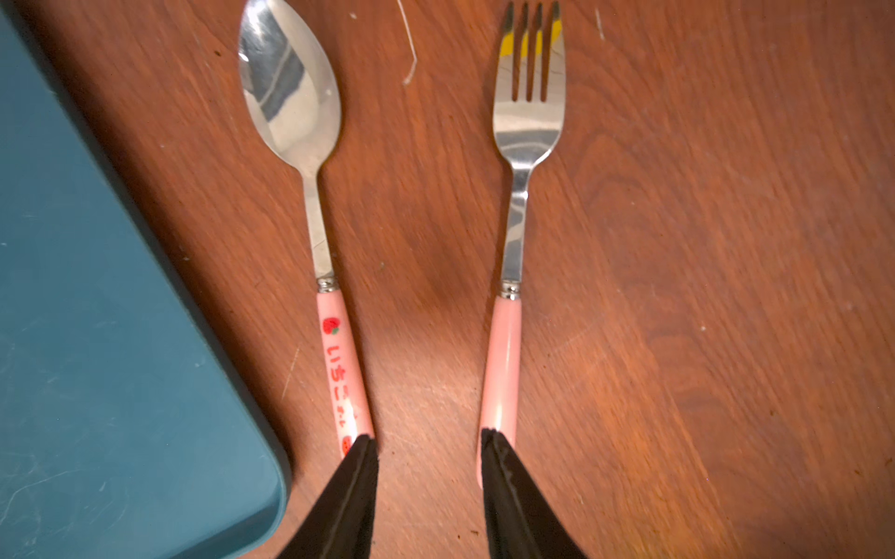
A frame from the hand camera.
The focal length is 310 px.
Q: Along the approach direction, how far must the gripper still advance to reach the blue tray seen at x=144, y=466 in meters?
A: 0.032 m
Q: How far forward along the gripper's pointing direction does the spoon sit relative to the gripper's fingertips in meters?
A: 0.064 m
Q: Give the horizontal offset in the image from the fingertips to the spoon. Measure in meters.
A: 0.052 m left
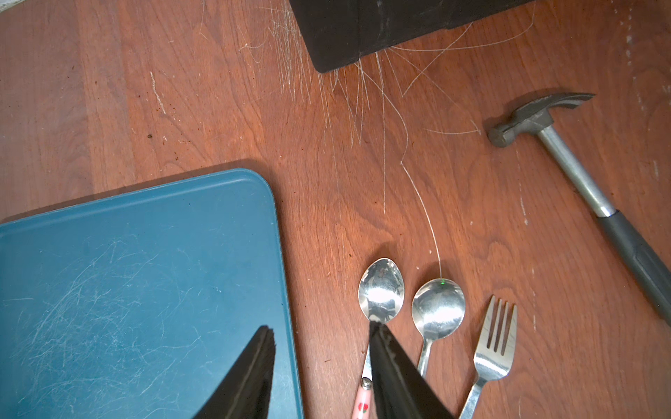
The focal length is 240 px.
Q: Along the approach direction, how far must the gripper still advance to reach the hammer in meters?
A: 0.124 m
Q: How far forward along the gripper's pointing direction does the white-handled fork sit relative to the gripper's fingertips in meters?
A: 0.047 m
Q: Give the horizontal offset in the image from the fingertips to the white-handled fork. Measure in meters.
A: 0.123 m right
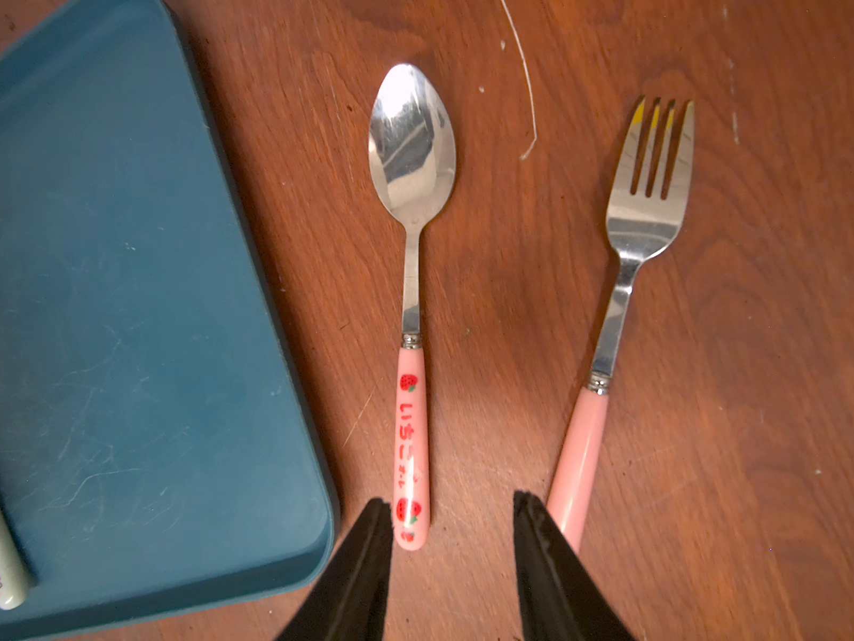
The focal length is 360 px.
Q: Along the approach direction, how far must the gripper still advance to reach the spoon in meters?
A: 0.081 m
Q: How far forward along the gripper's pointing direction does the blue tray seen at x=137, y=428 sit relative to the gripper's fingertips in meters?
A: 0.073 m
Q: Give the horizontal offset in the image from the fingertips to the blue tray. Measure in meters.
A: 0.161 m left
